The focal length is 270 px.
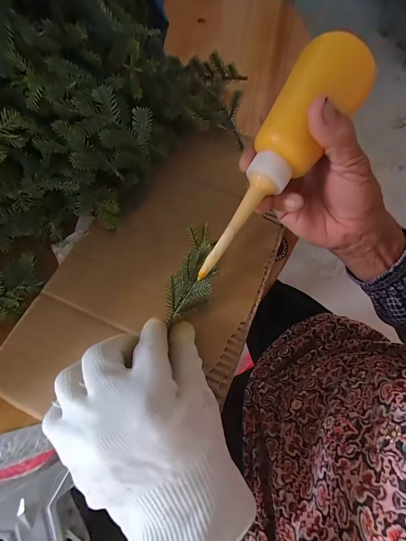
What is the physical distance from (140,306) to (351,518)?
0.214 m

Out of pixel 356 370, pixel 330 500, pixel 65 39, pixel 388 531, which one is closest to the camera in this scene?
pixel 388 531

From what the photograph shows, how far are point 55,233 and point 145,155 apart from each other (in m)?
0.108

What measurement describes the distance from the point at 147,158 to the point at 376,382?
0.916 ft

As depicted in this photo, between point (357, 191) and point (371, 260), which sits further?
point (371, 260)

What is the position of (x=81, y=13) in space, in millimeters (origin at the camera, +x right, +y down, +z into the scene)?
(-93, -198, 205)

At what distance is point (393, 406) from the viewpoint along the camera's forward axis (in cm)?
19.5

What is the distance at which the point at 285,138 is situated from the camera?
0.175m

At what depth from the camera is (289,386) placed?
0.373 m

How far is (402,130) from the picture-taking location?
1.273 metres

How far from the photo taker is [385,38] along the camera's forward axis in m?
1.500

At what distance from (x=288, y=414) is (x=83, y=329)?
25.2 centimetres

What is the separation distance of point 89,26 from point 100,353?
0.244m

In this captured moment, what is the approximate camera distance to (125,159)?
22.6 cm

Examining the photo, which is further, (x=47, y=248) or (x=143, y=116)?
(x=47, y=248)

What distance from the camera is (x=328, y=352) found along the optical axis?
0.388 meters

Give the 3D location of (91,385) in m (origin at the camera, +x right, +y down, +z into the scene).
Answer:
(-0.061, 0.063, 0.147)

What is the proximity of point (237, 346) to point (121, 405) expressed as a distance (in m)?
0.105

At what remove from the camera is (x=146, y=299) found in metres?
0.228

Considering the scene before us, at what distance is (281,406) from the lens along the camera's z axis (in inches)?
14.06

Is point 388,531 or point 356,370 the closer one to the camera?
point 388,531

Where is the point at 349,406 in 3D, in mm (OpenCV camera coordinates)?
(140, 129, 254)

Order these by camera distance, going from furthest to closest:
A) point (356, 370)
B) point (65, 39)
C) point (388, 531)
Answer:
point (356, 370) > point (65, 39) > point (388, 531)
